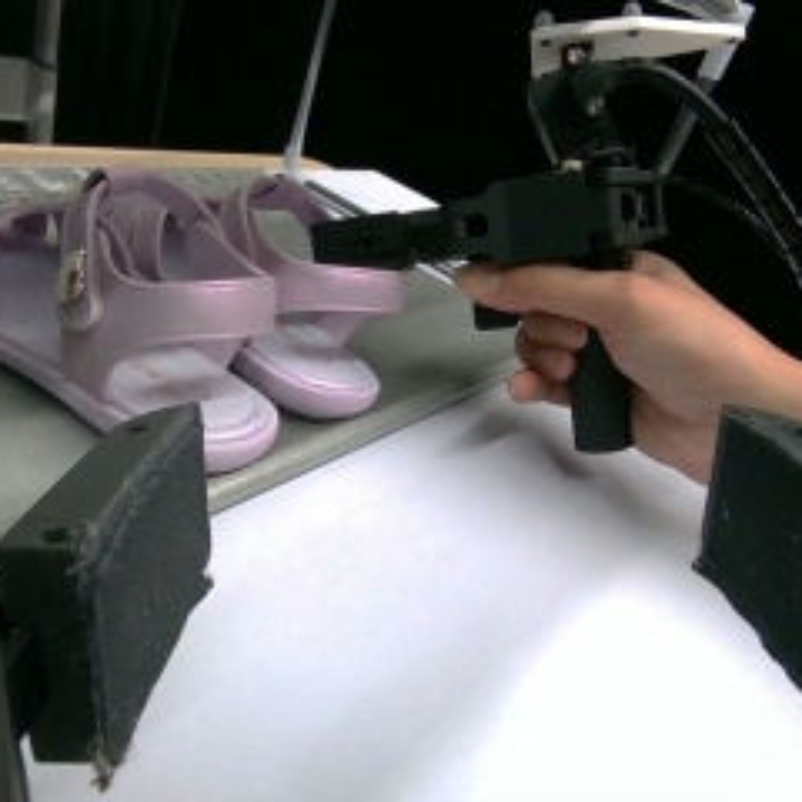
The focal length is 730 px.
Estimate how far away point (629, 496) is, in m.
0.321
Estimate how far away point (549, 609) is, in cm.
24.4
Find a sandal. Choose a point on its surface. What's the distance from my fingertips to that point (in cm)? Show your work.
Where the fingertips would meet: pixel (455, 449), depth ~ 11.4 cm
Sandal: pixel (115, 309), depth ~ 21.1 cm
Forward = object depth - fingertip depth = 21.1 - 11.4 = 9.7 cm
Right of the fingertips ~ -9.1 cm
Down from the fingertips ~ -3.4 cm
Straight-line distance = sqrt(forward**2 + right**2 + down**2) = sqrt(9.7**2 + (-9.1)**2 + (-3.4)**2) = 13.7 cm
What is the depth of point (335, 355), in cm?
30.1
